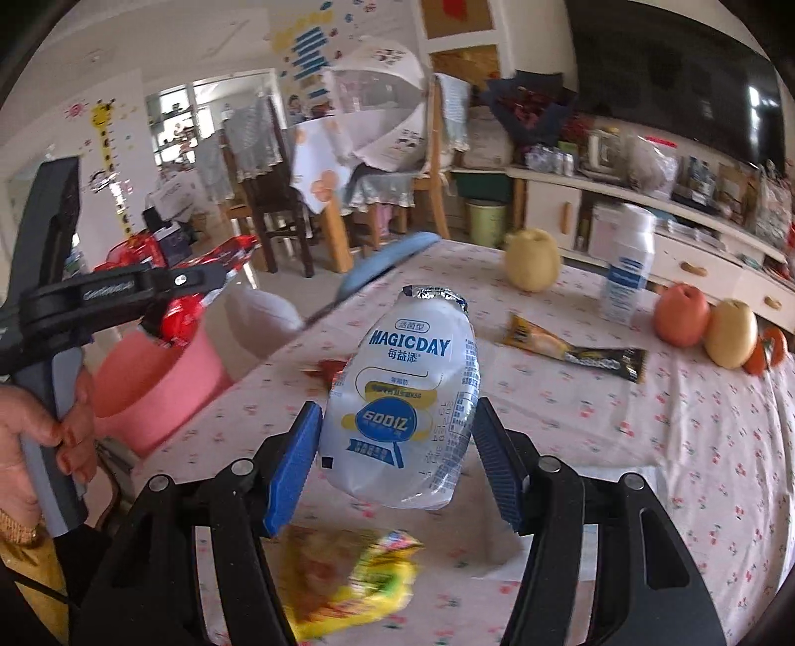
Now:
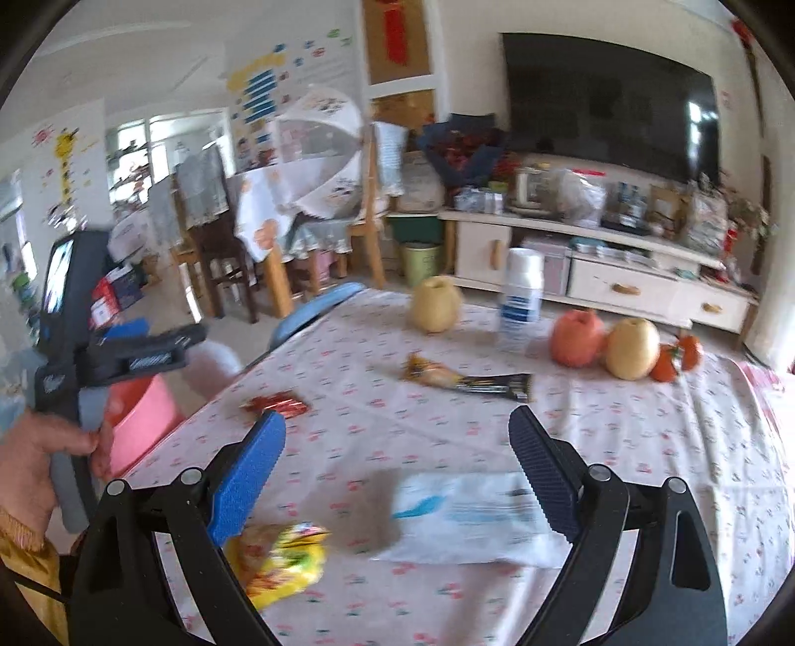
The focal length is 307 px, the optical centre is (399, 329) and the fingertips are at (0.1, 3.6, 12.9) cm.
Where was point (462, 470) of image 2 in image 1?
[577, 461]
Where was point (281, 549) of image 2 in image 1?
[360, 570]
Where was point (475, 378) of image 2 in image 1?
[582, 349]
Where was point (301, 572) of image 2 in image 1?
[384, 600]
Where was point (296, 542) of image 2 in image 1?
[379, 559]
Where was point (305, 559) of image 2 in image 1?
[391, 584]
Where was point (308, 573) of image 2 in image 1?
[393, 600]
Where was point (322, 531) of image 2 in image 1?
[413, 544]
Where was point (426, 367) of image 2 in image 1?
[530, 331]
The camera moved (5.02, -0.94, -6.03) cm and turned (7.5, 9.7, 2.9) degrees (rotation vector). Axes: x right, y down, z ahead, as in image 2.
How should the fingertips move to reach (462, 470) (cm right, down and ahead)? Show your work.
Same point in image 1: (577, 461)
Lens distortion: too large to triangulate
Depth ≈ 25.1 cm
Right of the camera ≈ 5.6 cm
Down from the camera ≈ 12.7 cm
From the fingertips = (right, down, depth) - fingertips = (5.6, 12.7, 25.1) - (0.1, 3.6, 12.9) = (5.5, 9.1, 12.2) cm
If I closed now, would that point be between the fingertips? no
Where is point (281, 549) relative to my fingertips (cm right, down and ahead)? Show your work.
Same point in image 1: (360, 570)
Lens distortion: noticeable, but triangulation still works here
Corrected for the turn = (360, 570) rotated by (-7.5, -9.7, -2.9) degrees = (312, 657)
Shift in y = 657 - 549 = 108 px
Pixels from centre = 657 - 329 = 328 px
Depth = (focal length * move down - pixels from centre * move ahead) / shift = (307 * (-0.94) - 328 * (-6.03)) / 108 = (-288.58 - (-1977.84)) / 108 = 1689.26 / 108 = 15.6 cm
Right of the camera ≈ -8.0 cm
Down from the camera ≈ 14.9 cm
From the fingertips = (right, down, depth) - fingertips = (-8.0, 14.9, 15.6) - (0.1, 3.6, 12.9) = (-8.1, 11.3, 2.7) cm
If I closed now, would that point be between the fingertips? no
